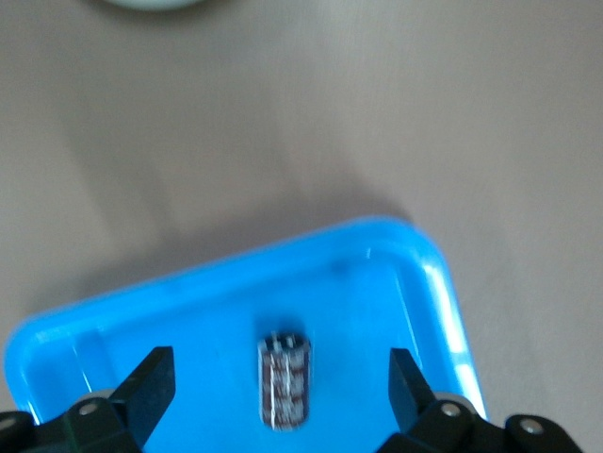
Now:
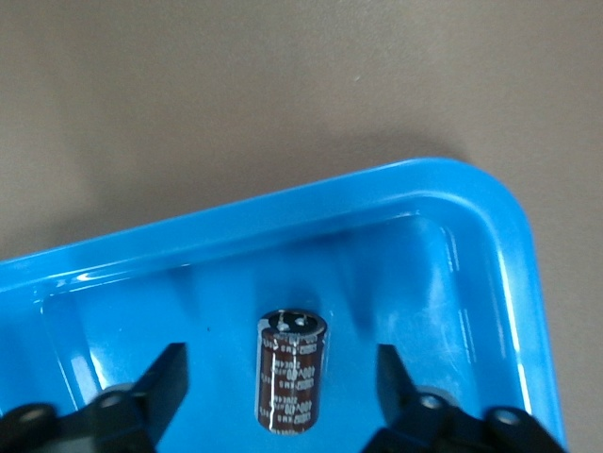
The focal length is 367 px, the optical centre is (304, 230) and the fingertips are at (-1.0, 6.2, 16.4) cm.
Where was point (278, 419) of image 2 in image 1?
[278, 419]
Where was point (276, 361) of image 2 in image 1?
[273, 374]
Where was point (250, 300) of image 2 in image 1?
[249, 327]
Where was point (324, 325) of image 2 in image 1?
[308, 342]
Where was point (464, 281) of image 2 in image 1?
[410, 304]
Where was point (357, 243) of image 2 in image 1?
[329, 279]
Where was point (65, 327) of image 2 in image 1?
[94, 360]
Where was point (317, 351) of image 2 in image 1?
[304, 363]
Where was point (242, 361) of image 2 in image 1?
[246, 375]
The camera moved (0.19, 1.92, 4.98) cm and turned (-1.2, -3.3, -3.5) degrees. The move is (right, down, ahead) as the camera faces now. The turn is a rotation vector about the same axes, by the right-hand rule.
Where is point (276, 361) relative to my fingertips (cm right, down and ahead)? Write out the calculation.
In image 1: (273, 374)
Lens distortion: small
Corrected for the turn = (273, 374) rotated by (1.2, 3.3, 3.5) degrees = (286, 363)
Shift in x = 286 − 276 = 10 px
Pixels from centre = 286 − 304 = -18 px
Depth = (focal length × move right − pixels from centre × move ahead) ÷ shift = (367 × 0.19 − (-18) × 4.98) ÷ 10 = (69.73 − (-89.64)) ÷ 10 = 159.37 ÷ 10 = 15.9 cm
Right of the camera = (x − centre x) × depth ÷ focal length = (276 − 304) × 15.9 ÷ 367 = -1.2 cm
Down from the camera = (y − centre y) × depth ÷ focal length = (361 − 230) × 15.9 ÷ 367 = 5.7 cm
Offset = (right, down, depth) − fingertips = (-1.2, 5.7, 15.9) − (-1.0, 6.2, 16.4) = (-0.2, -0.5, -0.5) cm
Between the fingers? yes
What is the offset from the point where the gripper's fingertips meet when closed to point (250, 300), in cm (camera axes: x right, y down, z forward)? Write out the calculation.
In image 1: (249, 327)
Lens distortion: small
Corrected for the turn = (249, 327) rotated by (1.2, 3.3, 3.5) degrees = (265, 315)
Shift in x = 265 − 250 = 15 px
Pixels from centre = 265 − 304 = -39 px
Depth = (focal length × move right − pixels from centre × move ahead) ÷ shift = (367 × 0.19 − (-39) × 4.98) ÷ 15 = (69.73 − (-194.22)) ÷ 15 = 263.95 ÷ 15 = 17.6 cm
Right of the camera = (x − centre x) × depth ÷ focal length = (250 − 304) × 17.6 ÷ 367 = -2.6 cm
Down from the camera = (y − centre y) × depth ÷ focal length = (300 − 230) × 17.6 ÷ 367 = 3.4 cm
Offset = (right, down, depth) − fingertips = (-2.6, 3.4, 17.6) − (-1.0, 6.2, 16.4) = (-1.6, -2.8, 1.2) cm
Between the fingers? no
